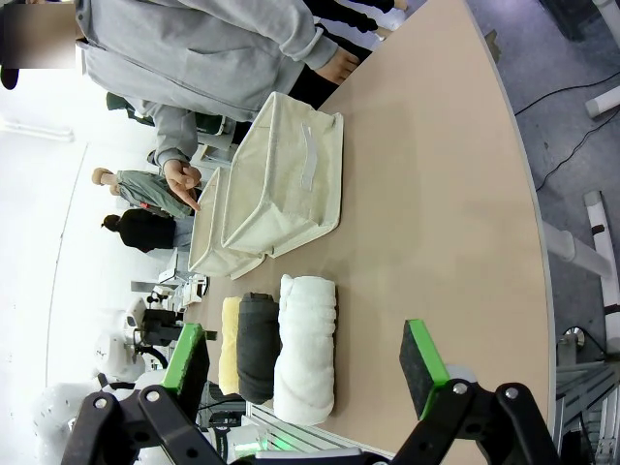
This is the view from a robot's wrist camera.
Depth estimate for the white towel seen at 308,349, please. [centimeters]
Answer: Roughly 46.3 centimeters
If I drew a straight line from the white towel seen at 308,349 to point 354,439, how long would it be, in centimeters?
Answer: Roughly 14.2 centimeters
Depth to point 354,439, please. [centimeters]
Answer: Roughly 41.9 centimeters
Which is more close to camera, point 272,137 or point 543,261?
Answer: Point 543,261
Given point 99,260 and point 242,236, return the one farther from the camera.
Answer: Point 99,260
is the camera less than 30 centimeters away from point 600,104
Write 1 for yes and 0 for no.
Answer: 0
Determine the distance from point 99,260 to point 272,137. [centimeters]
Answer: Roughly 484.6 centimeters
Distance of point 389,15 from the lens, in centimeters?
Answer: Roughly 201.1 centimeters
